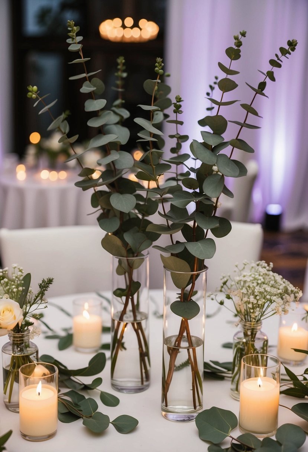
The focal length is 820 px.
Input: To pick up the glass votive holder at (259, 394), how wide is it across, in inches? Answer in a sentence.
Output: In reality, the glass votive holder at (259, 394) is 2.5 in wide.
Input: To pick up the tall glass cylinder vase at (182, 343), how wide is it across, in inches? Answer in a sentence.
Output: In reality, the tall glass cylinder vase at (182, 343) is 2.6 in wide.
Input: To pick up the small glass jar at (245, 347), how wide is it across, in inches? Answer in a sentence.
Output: In reality, the small glass jar at (245, 347) is 2.3 in wide.
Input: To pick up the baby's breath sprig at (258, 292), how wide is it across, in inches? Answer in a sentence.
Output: In reality, the baby's breath sprig at (258, 292) is 5.4 in wide.
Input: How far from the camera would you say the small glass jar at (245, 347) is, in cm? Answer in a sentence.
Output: The small glass jar at (245, 347) lies at roughly 144.8 cm from the camera.
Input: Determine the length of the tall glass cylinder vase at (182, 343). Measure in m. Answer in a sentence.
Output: The longest measurement of the tall glass cylinder vase at (182, 343) is around 0.246 m.
